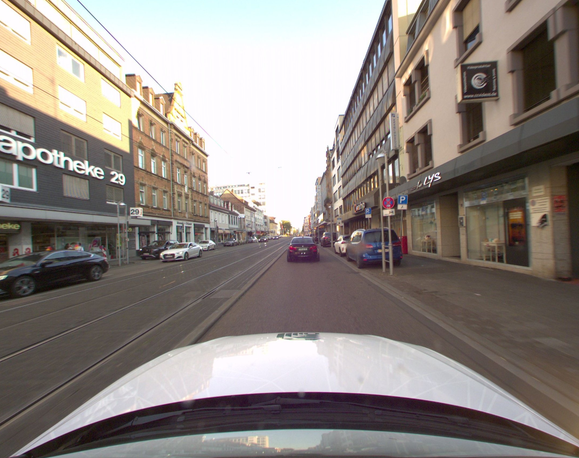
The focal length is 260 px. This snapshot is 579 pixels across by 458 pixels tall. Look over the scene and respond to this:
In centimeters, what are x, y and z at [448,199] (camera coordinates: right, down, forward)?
(751, -137, 1216)

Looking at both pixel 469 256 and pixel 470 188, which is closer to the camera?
pixel 469 256

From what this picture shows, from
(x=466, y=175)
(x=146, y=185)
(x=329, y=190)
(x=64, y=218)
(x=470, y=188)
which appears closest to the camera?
(x=466, y=175)

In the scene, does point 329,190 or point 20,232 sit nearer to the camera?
point 20,232

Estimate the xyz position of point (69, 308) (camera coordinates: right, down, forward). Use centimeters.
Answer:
(-514, 184, 618)

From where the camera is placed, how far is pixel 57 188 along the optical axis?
18.1 metres

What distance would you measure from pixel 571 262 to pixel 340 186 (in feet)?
124

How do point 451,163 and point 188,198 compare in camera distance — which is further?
point 188,198

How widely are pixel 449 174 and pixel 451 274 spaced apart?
130 inches

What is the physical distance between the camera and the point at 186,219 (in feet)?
121

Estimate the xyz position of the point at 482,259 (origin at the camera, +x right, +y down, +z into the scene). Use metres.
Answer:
(7.08, 1.10, 9.40)

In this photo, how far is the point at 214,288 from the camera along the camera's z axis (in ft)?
25.4

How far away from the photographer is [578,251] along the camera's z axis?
6663mm

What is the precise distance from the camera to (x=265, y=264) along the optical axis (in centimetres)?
1339

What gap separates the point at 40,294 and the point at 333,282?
9684mm

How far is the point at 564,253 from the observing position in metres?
6.68

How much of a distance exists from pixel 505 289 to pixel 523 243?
104 inches

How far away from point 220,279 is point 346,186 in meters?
30.8

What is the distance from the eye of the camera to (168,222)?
3245cm

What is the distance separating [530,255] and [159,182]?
33115mm

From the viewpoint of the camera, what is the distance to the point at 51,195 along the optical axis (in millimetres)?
17511

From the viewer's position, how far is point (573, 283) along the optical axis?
20.1 feet

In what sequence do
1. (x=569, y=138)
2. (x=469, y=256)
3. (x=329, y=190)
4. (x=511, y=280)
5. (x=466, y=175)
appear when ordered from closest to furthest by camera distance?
1. (x=569, y=138)
2. (x=511, y=280)
3. (x=466, y=175)
4. (x=469, y=256)
5. (x=329, y=190)
